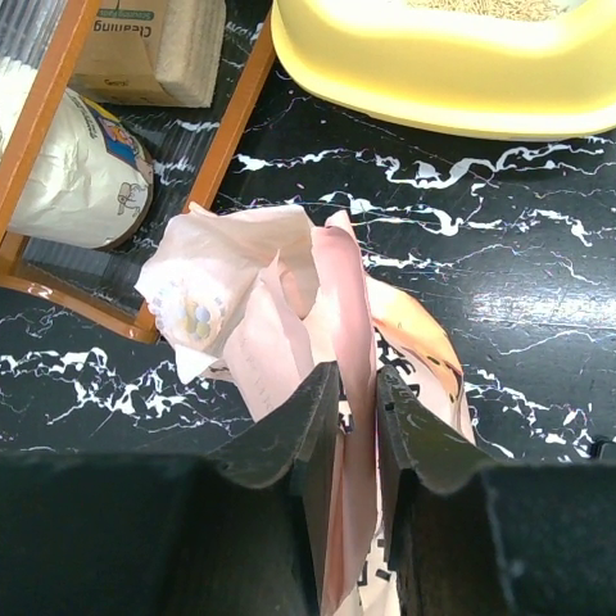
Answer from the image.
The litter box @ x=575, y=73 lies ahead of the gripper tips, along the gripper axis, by 20cm.
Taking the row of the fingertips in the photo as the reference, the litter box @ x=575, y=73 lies above it.
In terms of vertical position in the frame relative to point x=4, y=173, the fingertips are further down.
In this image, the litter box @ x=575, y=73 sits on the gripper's right.
